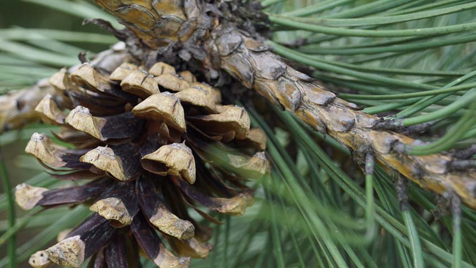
1. How far into the scene is the tan cone tip at 174,161, counting from the camera, in centimetres? A rough figure will do.
16 cm
